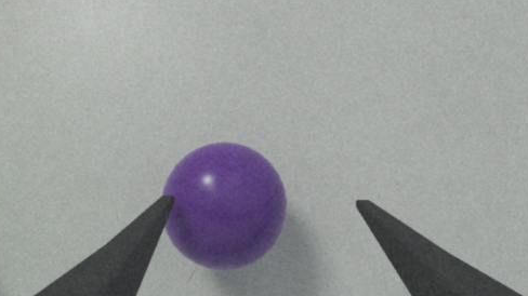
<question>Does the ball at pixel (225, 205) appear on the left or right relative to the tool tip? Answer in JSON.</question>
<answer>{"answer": "left"}</answer>
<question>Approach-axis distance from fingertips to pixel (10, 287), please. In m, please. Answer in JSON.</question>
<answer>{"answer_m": 0.032}</answer>
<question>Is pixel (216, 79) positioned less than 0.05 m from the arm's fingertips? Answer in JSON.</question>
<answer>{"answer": false}</answer>
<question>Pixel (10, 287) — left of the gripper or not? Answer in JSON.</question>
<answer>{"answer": true}</answer>
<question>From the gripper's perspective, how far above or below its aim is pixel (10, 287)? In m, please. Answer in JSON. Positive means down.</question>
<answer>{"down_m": 0.076}</answer>
